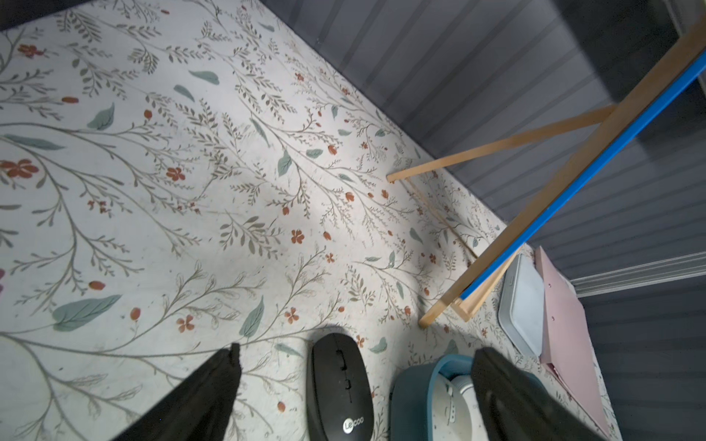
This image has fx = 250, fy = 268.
Prompt: The easel: how far in front of the fingers, along the direction the hand points (cm)? Just the number.
Response: 11.1

Prompt: How much approach distance remains between the fingertips and the black mouse (cm)? Just the number.
Response: 6.1

Prompt: Move the end effector until it points at the easel — how far in each direction, sideways and vertical (cm)? Just the number. Count right and down as positive.
Response: [17.9, -7.0]

Prompt: I need to line up with the black mouse. How far sideways (cm)? Just the number. Use signs: + is right.
Response: -1.1

